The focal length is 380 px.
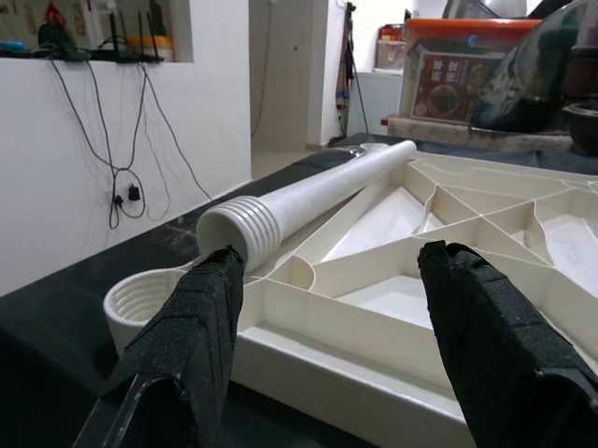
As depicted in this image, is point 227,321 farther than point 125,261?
No

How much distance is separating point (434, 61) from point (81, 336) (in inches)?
43.94

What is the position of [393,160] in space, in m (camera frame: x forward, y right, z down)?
(0.438, 0.110, -0.070)

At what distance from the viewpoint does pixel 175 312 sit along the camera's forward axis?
2.80 inches

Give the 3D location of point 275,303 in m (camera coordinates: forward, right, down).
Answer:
(0.218, -0.014, 0.048)

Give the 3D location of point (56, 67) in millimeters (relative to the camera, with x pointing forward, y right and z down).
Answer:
(1203, -775, -490)

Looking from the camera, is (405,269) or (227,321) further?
(405,269)

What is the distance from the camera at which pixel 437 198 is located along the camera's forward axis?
1.249ft

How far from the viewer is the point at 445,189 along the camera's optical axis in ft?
1.23

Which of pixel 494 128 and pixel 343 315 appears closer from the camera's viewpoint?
pixel 343 315

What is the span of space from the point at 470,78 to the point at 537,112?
199mm

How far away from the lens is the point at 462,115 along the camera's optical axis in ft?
3.54

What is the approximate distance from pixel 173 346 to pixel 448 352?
60 mm

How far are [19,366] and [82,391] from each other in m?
0.04

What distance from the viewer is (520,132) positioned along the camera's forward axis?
1.02 m

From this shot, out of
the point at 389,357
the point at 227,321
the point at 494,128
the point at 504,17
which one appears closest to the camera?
the point at 227,321

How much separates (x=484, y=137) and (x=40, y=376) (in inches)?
43.62

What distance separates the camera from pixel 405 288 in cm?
25.6

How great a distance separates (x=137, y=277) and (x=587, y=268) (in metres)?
0.32

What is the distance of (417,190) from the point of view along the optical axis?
16.89 inches

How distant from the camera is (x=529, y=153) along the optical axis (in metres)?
0.74

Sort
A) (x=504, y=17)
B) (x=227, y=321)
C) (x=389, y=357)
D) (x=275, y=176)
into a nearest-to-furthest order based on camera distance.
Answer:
(x=227, y=321)
(x=389, y=357)
(x=275, y=176)
(x=504, y=17)

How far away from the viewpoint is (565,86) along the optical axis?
100.7cm
